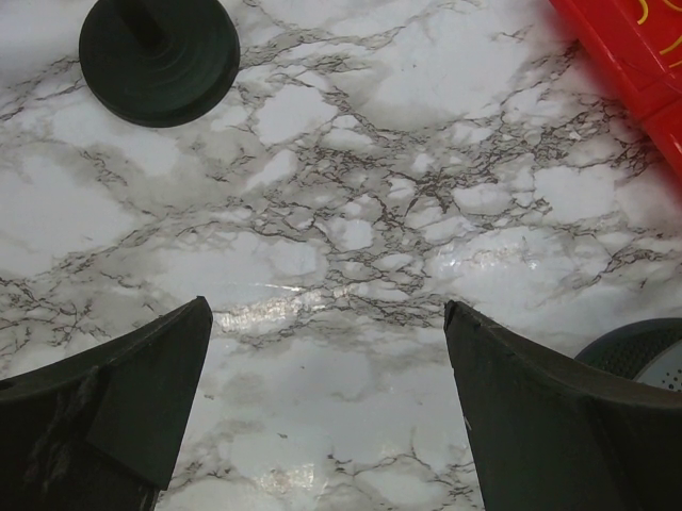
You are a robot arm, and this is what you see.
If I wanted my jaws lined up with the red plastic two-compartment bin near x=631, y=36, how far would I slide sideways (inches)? Right: 7.4 inches
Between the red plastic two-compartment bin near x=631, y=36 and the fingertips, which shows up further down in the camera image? The fingertips
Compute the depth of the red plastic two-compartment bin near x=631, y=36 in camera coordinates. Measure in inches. 10.2 inches
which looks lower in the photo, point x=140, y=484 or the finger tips Point x=140, y=484
